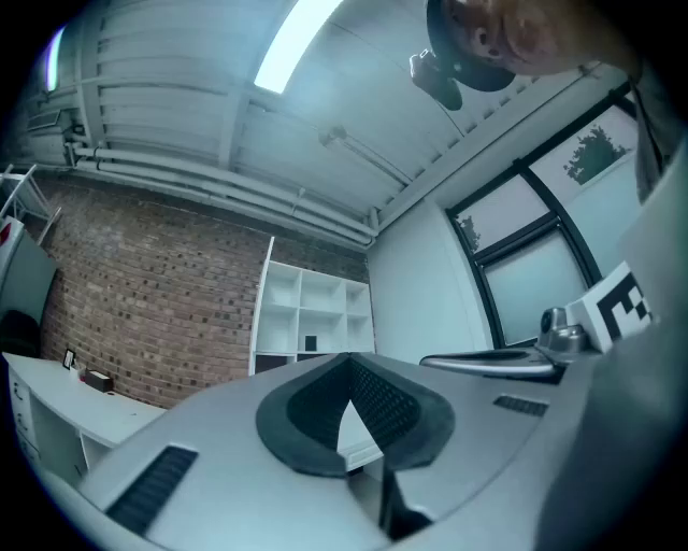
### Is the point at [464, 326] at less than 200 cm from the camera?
Yes

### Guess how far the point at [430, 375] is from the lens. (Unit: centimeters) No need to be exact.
Estimated at 7 cm.

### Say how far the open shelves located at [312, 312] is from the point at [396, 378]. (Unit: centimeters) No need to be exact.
It's about 124 cm.

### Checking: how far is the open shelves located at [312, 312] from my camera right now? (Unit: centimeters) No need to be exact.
Depth: 125 cm.

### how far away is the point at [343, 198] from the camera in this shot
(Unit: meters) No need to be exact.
Looks like 1.80 m.

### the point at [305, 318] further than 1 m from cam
Yes

